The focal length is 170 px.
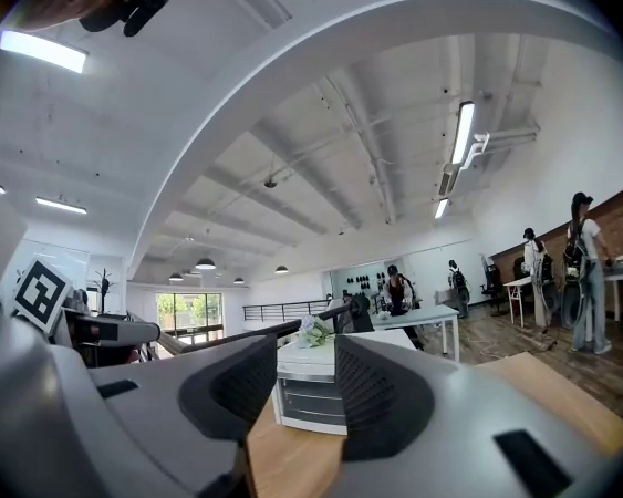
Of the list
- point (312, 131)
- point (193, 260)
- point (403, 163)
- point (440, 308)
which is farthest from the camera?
point (193, 260)

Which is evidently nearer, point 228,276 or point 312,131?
point 312,131

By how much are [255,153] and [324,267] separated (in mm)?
4894

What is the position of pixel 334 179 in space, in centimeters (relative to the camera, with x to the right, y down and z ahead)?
(54.6, -162.0, 373.5)

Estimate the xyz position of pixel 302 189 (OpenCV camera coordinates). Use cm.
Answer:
(-21.9, -150.1, 408.7)

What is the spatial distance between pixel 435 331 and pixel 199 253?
28.888ft

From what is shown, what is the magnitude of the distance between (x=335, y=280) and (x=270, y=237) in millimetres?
3276

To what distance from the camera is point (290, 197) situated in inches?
173.04

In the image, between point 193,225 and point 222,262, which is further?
point 222,262

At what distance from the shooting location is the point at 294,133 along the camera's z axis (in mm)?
2411

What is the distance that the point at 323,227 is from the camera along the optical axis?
6.61m

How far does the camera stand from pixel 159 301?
18.110 ft

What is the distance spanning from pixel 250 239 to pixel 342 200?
3901 mm

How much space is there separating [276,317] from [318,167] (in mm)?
6370

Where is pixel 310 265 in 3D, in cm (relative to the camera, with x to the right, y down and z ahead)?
(-4.4, 67.0, 692.3)

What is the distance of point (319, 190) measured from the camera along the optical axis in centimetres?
381.3

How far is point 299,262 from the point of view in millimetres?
7158

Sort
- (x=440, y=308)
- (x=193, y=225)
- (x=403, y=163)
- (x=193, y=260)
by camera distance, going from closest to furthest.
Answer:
1. (x=440, y=308)
2. (x=403, y=163)
3. (x=193, y=225)
4. (x=193, y=260)

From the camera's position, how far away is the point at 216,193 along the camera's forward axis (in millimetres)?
3608

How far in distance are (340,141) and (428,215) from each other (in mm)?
4630

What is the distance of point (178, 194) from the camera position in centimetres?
124.3

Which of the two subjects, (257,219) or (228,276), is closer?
(257,219)

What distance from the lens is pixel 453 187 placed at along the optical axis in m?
2.79
